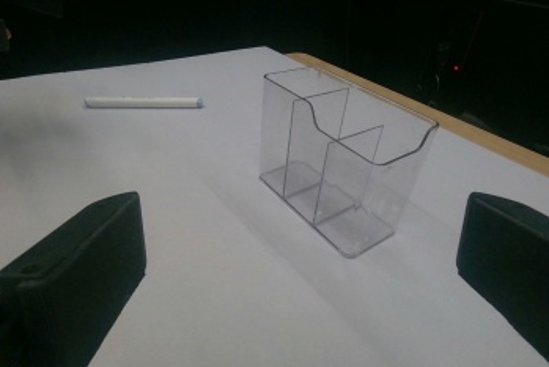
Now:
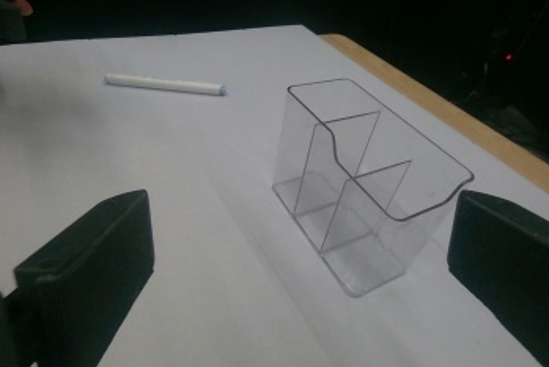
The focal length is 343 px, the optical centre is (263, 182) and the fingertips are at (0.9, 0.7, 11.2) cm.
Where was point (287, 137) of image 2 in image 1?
[268, 122]
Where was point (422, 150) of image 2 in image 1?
[390, 115]
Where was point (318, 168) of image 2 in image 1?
[300, 157]
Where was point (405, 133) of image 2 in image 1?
[374, 100]
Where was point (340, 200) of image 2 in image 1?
[323, 176]
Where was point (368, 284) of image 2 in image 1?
[362, 246]
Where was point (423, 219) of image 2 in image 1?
[403, 166]
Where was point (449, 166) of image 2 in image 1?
[415, 122]
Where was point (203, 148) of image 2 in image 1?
[188, 152]
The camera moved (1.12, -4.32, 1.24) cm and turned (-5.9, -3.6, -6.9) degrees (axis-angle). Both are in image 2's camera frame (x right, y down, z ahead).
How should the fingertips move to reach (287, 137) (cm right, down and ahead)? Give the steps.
Match in image 1: (268, 122)
Lens distortion: small
Corrected for the turn = (268, 122) rotated by (5.9, 3.6, 6.9) degrees = (299, 87)
Disparity in y = 87 - 137 = -50 px
Pixels from centre = 87 - 182 = -95 px
Depth = (focal length * move down - pixels from centre * move ahead) / disparity = (343 * (-4.32) - (-95) * 1.24) / (-50) = (-1481.76 - (-117.8)) / (-50) = -1363.96 / (-50) = 27.3 cm
Right of the camera = (x - centre x) * depth / focal length = (287 - 263) * 27.3 / 343 = 1.9 cm
Down from the camera = (y - centre y) * depth / focal length = (137 - 182) * 27.3 / 343 = -3.6 cm
Offset = (right, down, depth) - fingertips = (1.9, -3.6, 27.3) - (0.9, 0.7, 11.2) = (1.0, -4.3, 16.1) cm
Would the fingertips close on that exact spot? no
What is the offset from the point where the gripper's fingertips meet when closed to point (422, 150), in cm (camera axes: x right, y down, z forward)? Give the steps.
Match in image 1: (390, 115)
Lens distortion: small
Corrected for the turn = (390, 115) rotated by (5.9, 3.6, 6.9) degrees = (428, 93)
Disparity in y = 93 - 150 = -57 px
Pixels from centre = 93 - 182 = -89 px
Depth = (focal length * move down - pixels from centre * move ahead) / disparity = (343 * (-4.32) - (-89) * 1.24) / (-57) = (-1481.76 - (-110.36)) / (-57) = -1371.4 / (-57) = 24.1 cm
Right of the camera = (x - centre x) * depth / focal length = (422 - 263) * 24.1 / 343 = 11.2 cm
Down from the camera = (y - centre y) * depth / focal length = (150 - 182) * 24.1 / 343 = -2.2 cm
Offset = (right, down, depth) - fingertips = (11.2, -2.2, 24.1) - (0.9, 0.7, 11.2) = (10.3, -2.9, 12.9) cm
Would the fingertips close on that exact spot? no
